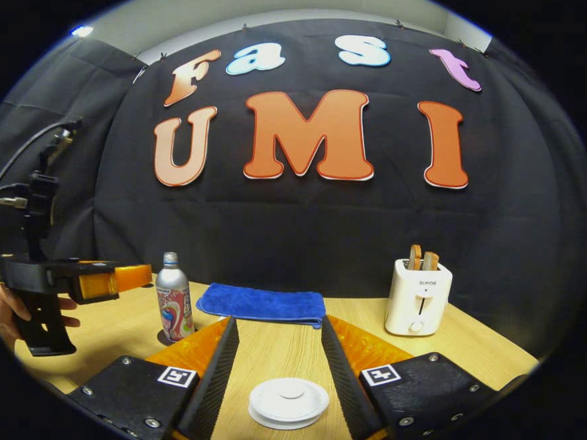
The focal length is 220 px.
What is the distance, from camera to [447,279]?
0.320 meters

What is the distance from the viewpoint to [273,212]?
60.4cm

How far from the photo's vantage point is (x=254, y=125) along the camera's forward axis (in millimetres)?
587

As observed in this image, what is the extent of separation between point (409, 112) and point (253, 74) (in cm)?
54.2

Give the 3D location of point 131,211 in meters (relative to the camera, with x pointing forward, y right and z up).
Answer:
(0.682, -0.654, 0.047)

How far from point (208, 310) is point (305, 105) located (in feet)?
2.323

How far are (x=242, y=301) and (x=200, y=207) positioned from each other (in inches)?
14.16

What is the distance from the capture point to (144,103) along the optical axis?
636 millimetres

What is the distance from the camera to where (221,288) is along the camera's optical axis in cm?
58.3

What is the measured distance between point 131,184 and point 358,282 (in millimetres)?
941

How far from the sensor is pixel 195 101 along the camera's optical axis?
62.3 cm

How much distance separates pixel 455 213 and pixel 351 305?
0.440 meters

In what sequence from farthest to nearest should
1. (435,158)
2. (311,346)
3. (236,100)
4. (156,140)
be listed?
1. (156,140)
2. (236,100)
3. (435,158)
4. (311,346)

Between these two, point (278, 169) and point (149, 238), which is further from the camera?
point (149, 238)

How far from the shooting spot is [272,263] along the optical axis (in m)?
0.621

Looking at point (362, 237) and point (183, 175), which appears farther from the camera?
point (183, 175)

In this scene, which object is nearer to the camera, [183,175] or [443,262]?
[443,262]

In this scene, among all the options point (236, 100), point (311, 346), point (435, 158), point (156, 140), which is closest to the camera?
point (311, 346)

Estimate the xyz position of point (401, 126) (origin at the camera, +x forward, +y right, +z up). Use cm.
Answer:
(50.4, 31.7, 30.7)

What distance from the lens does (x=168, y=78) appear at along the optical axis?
24.87 inches

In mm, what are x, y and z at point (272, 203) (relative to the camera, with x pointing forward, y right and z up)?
(601, -60, 54)

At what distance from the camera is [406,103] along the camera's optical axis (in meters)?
0.489

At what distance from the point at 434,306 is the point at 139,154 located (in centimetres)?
108.8
